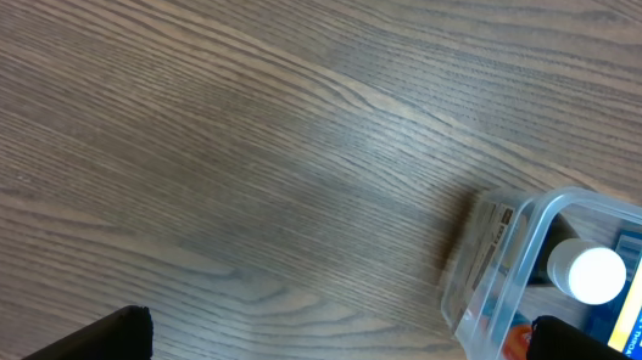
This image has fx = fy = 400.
Query: From this vantage point, how far off is point 138,235? Answer in cm. Round it.
Result: Estimated at 29 cm.
Query: Of point 584,277 and point 32,57, which lies nearer to the camera?
Result: point 584,277
Query: What's the straight distance from point 158,242 over to point 32,57? Answer in cm. Round it.
Result: Roughly 15 cm.
Query: I'd like the distance from the camera to point 414,208. Answer in cm. Round it.
Result: Estimated at 30 cm.
